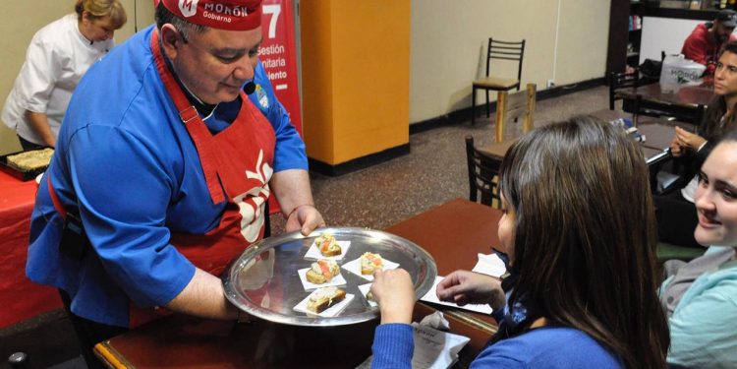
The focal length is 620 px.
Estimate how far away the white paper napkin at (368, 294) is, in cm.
143.3
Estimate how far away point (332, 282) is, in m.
1.469
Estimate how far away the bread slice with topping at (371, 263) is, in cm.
151.4
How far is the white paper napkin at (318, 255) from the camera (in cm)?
160.2
